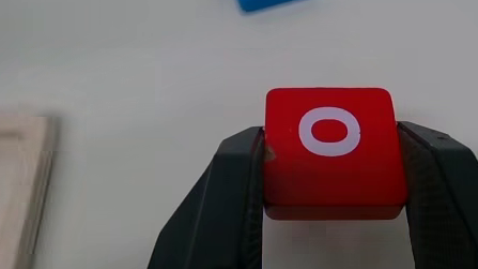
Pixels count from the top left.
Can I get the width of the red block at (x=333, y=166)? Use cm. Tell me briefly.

Something like 2.9 cm.

